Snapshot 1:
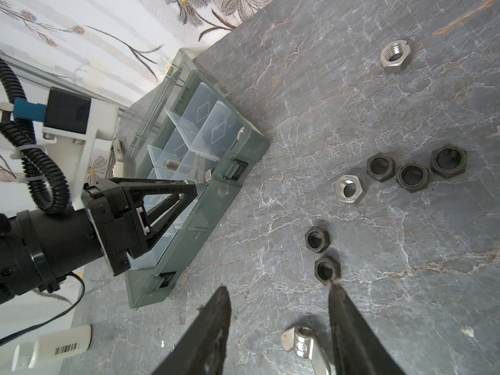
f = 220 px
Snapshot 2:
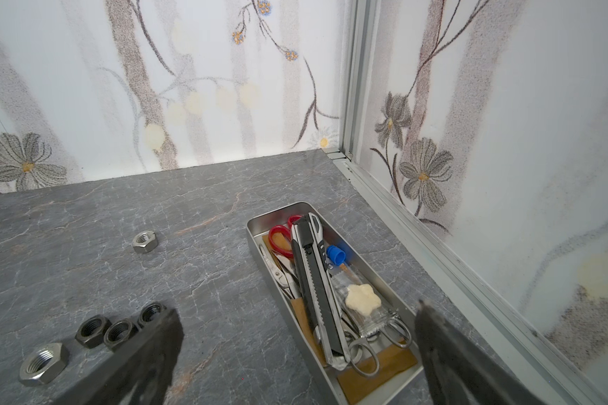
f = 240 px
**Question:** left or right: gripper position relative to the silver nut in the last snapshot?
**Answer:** right

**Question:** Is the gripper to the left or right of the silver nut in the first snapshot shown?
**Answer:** left

